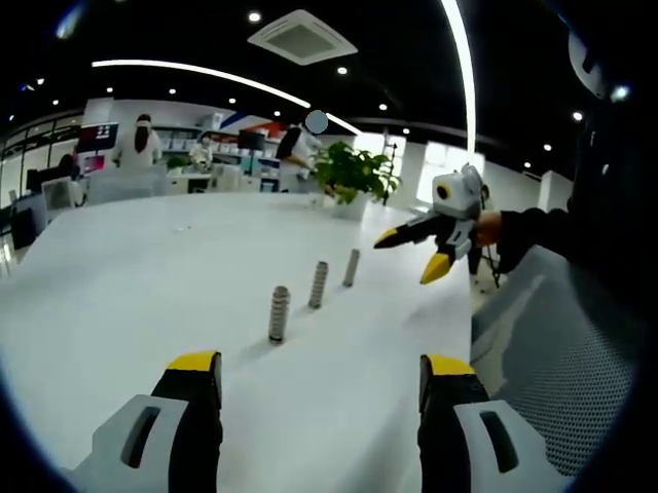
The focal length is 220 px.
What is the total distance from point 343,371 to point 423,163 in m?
4.997

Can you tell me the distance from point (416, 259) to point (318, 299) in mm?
384

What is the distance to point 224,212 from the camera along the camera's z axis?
2.163 ft

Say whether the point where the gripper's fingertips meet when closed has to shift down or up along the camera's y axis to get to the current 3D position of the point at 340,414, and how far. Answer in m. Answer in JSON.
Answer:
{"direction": "down", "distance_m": 0.061}

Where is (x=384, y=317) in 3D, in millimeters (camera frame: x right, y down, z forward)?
(73, 83, 269)

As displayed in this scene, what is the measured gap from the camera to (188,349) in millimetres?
152

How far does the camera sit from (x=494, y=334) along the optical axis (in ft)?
0.772

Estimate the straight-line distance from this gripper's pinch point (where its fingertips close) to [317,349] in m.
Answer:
0.089

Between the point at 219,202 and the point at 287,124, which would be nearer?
the point at 219,202

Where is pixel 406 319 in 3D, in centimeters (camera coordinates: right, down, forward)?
(10.6, 8.9, 27.0)

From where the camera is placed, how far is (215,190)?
2.553 meters

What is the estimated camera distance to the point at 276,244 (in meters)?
0.453

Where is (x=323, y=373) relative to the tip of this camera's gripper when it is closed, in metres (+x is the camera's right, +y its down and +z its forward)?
(-0.007, 0.045, 0.053)

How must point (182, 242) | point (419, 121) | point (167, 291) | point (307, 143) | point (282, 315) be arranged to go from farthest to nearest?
point (419, 121), point (307, 143), point (182, 242), point (167, 291), point (282, 315)

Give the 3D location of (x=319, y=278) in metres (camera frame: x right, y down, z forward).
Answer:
(-0.010, 0.029, 0.249)

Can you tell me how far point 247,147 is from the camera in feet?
11.394

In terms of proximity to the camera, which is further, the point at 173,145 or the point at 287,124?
the point at 287,124

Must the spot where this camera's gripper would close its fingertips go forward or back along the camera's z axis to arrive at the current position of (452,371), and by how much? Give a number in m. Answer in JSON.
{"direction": "back", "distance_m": 0.034}

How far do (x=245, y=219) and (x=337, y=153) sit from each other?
462 mm

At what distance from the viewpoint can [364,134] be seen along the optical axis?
4841mm

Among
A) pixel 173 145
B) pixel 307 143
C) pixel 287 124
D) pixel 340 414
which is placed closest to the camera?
pixel 340 414

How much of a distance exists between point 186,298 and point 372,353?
220 mm

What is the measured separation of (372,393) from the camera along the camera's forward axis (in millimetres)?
153

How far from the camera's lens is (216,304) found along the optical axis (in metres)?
0.225

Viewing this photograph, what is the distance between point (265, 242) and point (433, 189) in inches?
13.65

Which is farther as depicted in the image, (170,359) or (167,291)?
(167,291)

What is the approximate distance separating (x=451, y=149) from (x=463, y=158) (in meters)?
0.321
